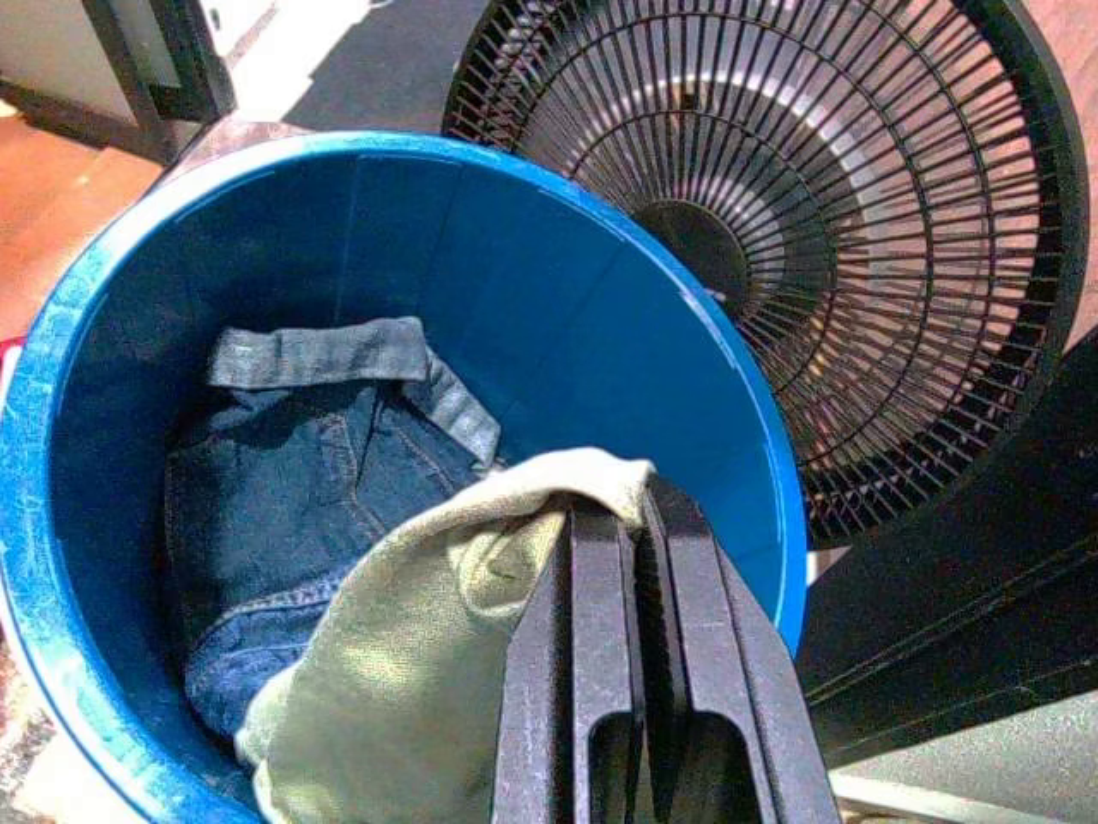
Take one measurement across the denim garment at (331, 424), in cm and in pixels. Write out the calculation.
True span ≈ 18.6 cm
Endpoints: (171, 592), (421, 332)
Span in pixels = √((421 − 171)² + (592 − 332)²) = 361 px
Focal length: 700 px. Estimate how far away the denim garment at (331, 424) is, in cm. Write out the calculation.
Distance from the camera = focal length × true span ÷ span in pixels = 700 × 18.6 ÷ 361 = 36.1 cm
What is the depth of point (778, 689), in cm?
6.9
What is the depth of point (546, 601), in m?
0.078
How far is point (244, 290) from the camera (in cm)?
34.2
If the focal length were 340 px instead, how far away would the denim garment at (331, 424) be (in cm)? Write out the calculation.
Distance from the camera = focal length × true span ÷ span in pixels = 340 × 18.6 ÷ 361 = 17.5 cm
